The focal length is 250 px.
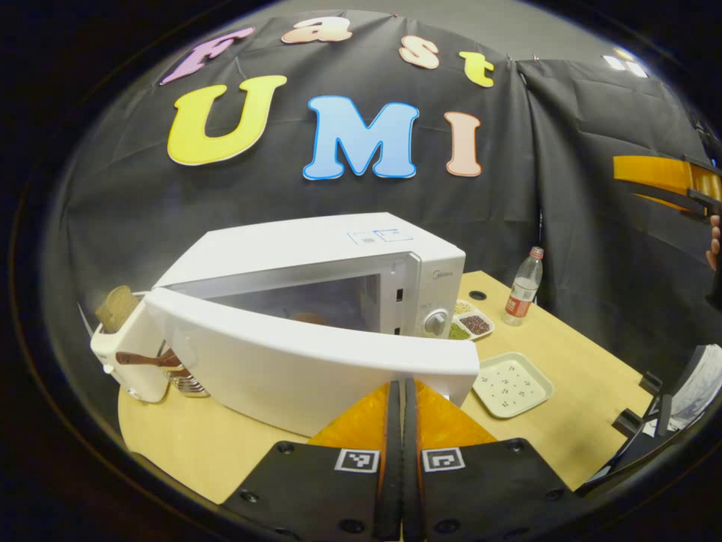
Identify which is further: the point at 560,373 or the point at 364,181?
the point at 364,181

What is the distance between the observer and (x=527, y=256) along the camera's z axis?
3.064 ft

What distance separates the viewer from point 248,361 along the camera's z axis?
0.532 feet

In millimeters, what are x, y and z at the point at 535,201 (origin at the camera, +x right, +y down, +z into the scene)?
(765, -368, 826)

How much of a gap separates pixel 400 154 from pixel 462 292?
1.766ft

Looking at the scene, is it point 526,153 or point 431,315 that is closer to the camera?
point 431,315

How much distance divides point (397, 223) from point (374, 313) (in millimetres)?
204

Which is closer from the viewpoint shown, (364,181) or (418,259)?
(418,259)

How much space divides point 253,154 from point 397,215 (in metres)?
0.497

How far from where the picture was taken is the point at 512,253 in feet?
3.106

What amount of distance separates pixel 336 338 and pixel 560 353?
58.5 cm

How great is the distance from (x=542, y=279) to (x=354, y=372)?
3.351ft

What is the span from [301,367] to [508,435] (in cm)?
37.7

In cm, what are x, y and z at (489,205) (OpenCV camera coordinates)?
(52.2, -31.7, 85.6)

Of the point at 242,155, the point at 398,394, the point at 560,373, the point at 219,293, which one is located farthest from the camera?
the point at 242,155

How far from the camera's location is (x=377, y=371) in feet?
0.441

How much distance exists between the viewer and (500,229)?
905 mm

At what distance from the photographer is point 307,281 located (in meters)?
0.296

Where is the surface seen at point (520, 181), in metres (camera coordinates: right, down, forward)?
(0.657, -0.445, 0.794)

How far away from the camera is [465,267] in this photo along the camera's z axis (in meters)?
0.913

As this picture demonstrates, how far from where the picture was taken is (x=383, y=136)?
0.633 meters

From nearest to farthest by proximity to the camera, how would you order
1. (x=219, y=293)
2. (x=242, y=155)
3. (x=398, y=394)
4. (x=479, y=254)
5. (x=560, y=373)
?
(x=398, y=394)
(x=219, y=293)
(x=560, y=373)
(x=242, y=155)
(x=479, y=254)

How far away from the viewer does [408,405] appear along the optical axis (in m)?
0.101
